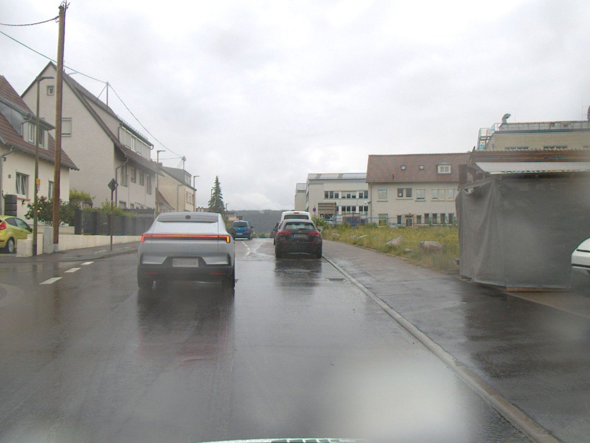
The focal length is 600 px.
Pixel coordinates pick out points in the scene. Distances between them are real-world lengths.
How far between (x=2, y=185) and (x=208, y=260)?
20338 mm

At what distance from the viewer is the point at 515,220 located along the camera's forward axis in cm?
1094

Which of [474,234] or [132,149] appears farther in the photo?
[132,149]

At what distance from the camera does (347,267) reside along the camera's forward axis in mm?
17935

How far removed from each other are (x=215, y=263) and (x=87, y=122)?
3787 centimetres

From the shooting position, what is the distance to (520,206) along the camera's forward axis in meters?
10.9

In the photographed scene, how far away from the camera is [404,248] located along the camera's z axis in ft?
72.0

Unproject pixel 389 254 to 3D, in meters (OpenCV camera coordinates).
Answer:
(3.55, 1.16, 22.42)

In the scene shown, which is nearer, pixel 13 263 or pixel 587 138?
pixel 13 263

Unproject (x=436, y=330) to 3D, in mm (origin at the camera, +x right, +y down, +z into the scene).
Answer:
(1911, 1399, 8069)

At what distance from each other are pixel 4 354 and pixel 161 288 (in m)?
20.1

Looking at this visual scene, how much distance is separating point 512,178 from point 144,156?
4993 centimetres

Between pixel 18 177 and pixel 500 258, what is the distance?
26132mm

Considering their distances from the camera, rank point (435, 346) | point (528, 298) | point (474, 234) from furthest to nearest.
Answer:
point (474, 234) → point (528, 298) → point (435, 346)

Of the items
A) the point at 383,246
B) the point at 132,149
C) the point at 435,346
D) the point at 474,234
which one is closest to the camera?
the point at 435,346

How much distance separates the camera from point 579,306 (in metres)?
8.96

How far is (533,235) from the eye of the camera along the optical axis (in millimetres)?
10900

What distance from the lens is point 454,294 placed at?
1101 cm

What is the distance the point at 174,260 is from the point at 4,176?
801 inches

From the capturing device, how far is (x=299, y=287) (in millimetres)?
22504

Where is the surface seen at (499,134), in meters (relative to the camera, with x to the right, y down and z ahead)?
(25.96, -10.57, 75.84)

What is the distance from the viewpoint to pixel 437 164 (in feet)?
258

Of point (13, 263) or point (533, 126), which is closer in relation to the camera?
point (13, 263)
